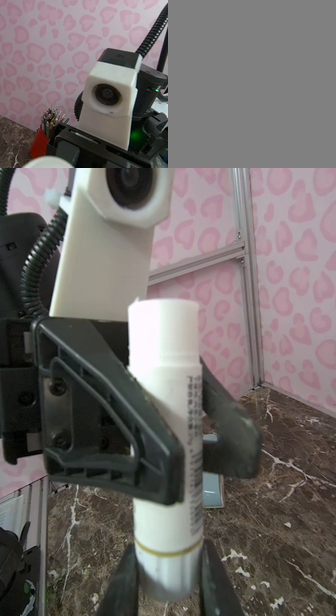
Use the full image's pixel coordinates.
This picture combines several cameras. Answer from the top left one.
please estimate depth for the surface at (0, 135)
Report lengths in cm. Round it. I'd estimate 58 centimeters.
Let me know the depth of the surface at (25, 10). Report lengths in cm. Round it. 63 centimeters.
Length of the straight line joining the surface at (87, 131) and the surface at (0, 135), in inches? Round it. Around 21 inches, point to point.
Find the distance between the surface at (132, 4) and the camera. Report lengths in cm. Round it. 67 centimeters or so.
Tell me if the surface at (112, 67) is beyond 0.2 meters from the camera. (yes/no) no
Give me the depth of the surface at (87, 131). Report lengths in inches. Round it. I'd say 7 inches.
